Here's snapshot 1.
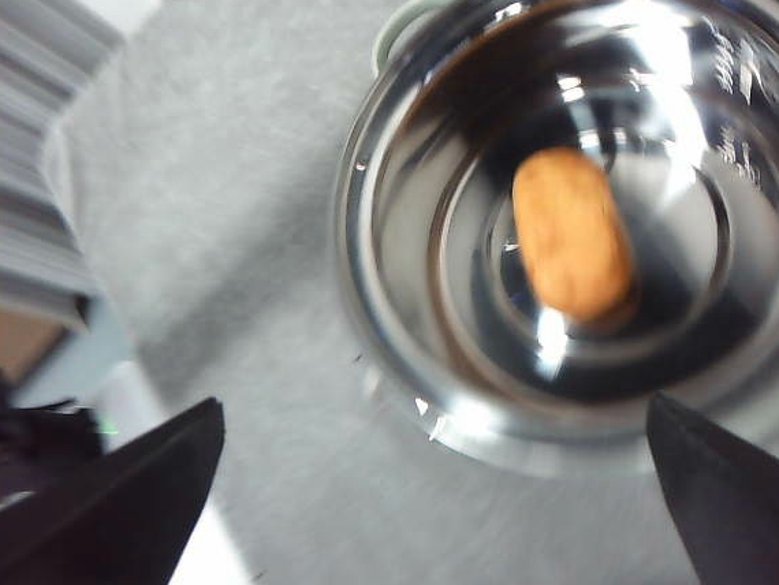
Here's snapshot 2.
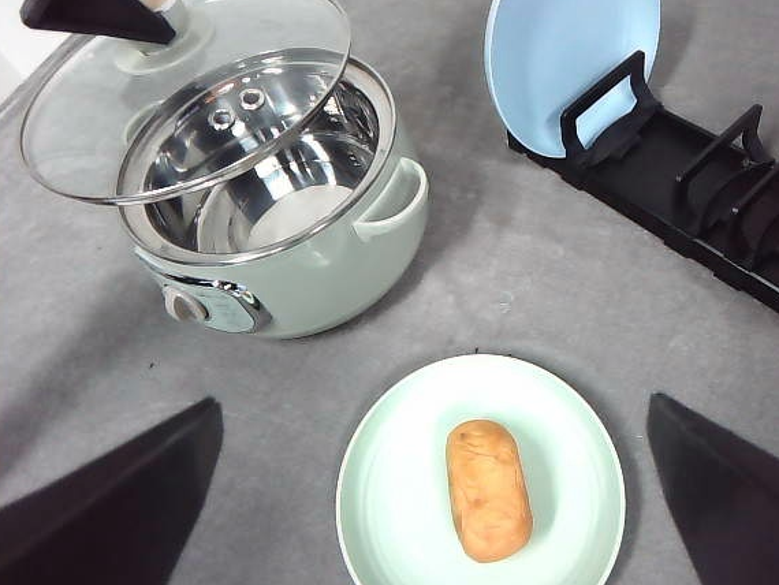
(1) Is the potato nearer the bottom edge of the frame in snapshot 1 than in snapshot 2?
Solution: no
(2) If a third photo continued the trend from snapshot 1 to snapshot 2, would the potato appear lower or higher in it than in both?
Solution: lower
